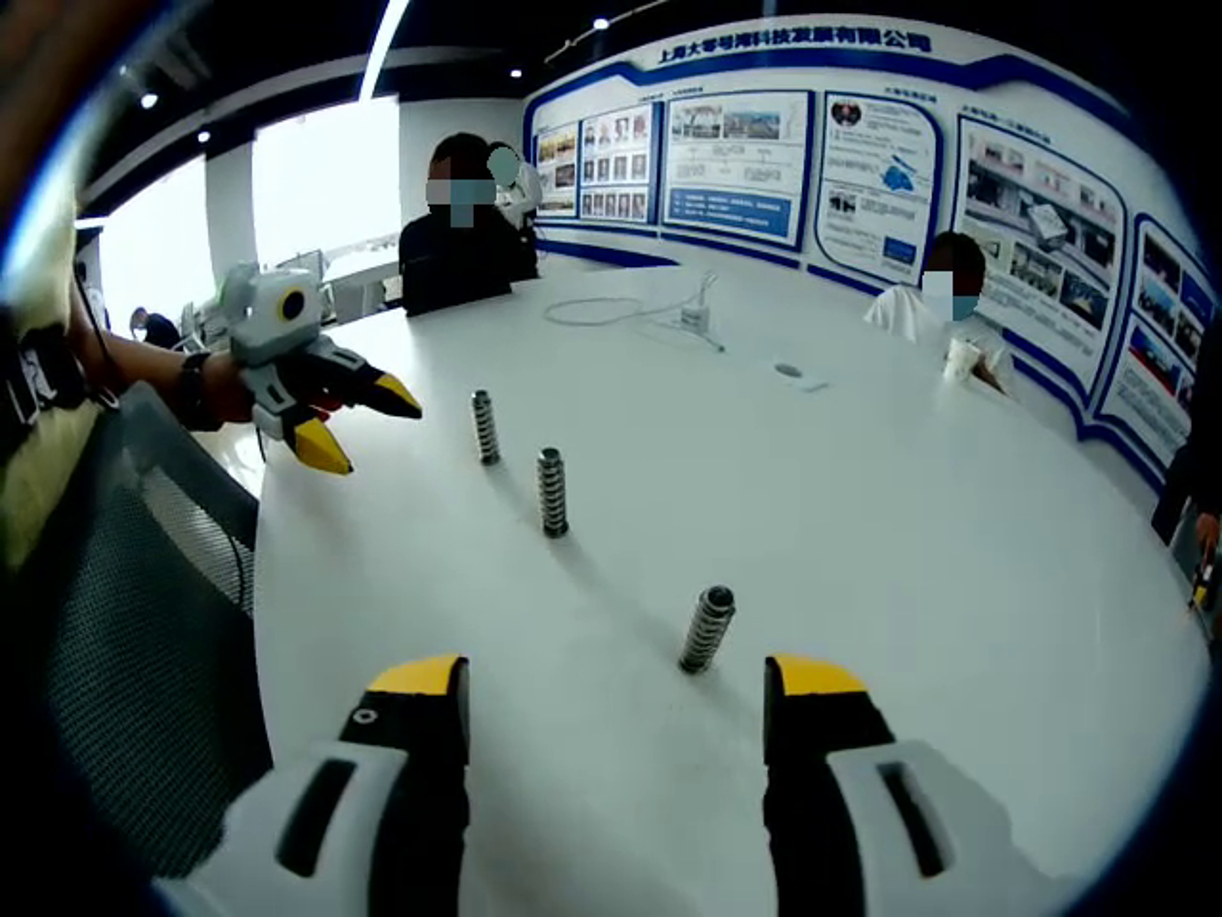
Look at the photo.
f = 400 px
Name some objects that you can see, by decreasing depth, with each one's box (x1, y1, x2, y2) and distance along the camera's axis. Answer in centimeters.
blue white wall poster: [537, 122, 579, 218], 307.4 cm
blue white wall poster: [579, 103, 653, 224], 275.7 cm
blue white wall poster: [663, 92, 808, 246], 187.7 cm
white power adapter: [680, 271, 716, 336], 54.7 cm
metal spring bolt: [472, 390, 500, 466], 29.6 cm
metal spring bolt: [537, 447, 569, 539], 21.5 cm
metal spring bolt: [678, 585, 735, 674], 14.3 cm

